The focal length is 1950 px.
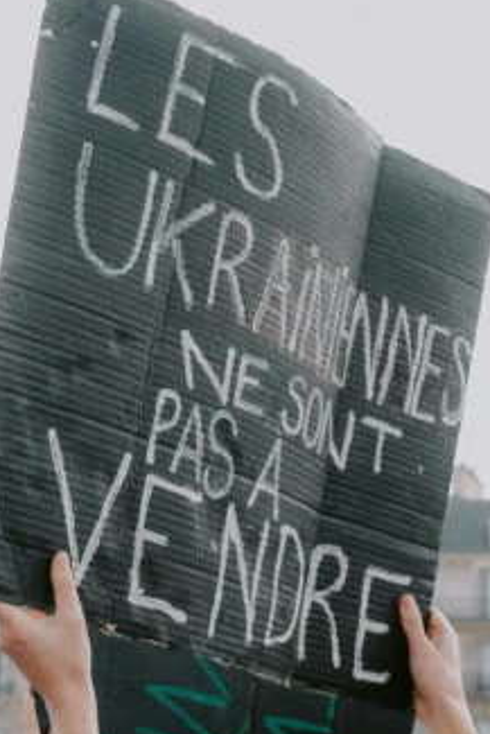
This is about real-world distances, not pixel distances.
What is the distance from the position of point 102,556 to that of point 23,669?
560 mm

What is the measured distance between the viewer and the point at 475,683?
63774 millimetres

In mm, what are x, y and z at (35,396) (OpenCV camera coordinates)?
(-300, 42, 2789)

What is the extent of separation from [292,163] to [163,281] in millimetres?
410

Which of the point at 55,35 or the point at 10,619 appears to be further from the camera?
the point at 55,35

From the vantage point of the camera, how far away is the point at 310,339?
3.36 meters

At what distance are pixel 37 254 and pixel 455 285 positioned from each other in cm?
108

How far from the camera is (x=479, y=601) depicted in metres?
67.3

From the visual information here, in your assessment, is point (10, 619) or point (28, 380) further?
point (28, 380)

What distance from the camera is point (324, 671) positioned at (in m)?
3.17

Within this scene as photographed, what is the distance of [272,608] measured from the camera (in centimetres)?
316

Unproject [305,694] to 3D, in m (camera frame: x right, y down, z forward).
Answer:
(0.12, 0.64, 3.83)

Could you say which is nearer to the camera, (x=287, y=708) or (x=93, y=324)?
(x=93, y=324)

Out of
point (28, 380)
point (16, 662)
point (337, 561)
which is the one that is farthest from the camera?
point (337, 561)

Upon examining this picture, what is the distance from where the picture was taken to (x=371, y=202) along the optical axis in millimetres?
3566

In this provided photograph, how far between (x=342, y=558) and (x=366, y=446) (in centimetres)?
24

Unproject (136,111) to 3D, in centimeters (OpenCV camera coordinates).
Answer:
(-17, -40, 304)

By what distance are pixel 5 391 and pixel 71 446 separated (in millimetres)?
144

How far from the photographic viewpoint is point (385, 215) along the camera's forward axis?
3585 mm

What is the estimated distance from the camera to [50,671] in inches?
90.0

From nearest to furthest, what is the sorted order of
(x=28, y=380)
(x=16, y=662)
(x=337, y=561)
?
(x=16, y=662) < (x=28, y=380) < (x=337, y=561)

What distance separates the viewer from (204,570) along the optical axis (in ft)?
9.99

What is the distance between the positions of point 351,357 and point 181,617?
2.32ft
